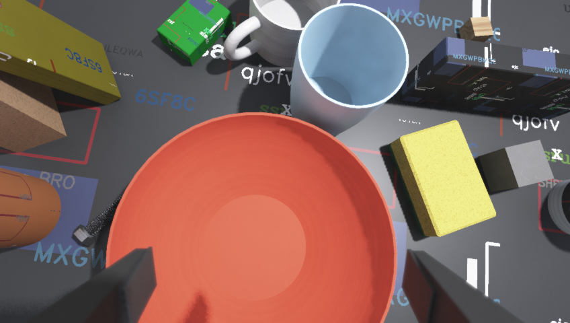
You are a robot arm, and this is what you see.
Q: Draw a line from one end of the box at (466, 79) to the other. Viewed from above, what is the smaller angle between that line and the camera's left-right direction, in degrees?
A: 5
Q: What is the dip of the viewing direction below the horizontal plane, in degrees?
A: 77
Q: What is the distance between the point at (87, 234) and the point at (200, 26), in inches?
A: 7.6
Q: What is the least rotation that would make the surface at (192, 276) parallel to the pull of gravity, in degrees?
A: 49
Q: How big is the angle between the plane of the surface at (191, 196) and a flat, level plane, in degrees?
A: 45
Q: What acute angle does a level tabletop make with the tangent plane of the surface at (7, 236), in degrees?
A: 90
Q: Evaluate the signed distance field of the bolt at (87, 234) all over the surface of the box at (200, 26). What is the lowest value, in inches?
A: 4.5
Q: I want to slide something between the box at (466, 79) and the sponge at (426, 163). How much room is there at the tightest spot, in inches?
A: 0.9
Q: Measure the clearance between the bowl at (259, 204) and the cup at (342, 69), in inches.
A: 0.4
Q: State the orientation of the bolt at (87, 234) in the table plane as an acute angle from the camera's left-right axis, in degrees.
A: 45
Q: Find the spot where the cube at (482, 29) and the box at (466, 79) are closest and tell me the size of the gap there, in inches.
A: 1.8
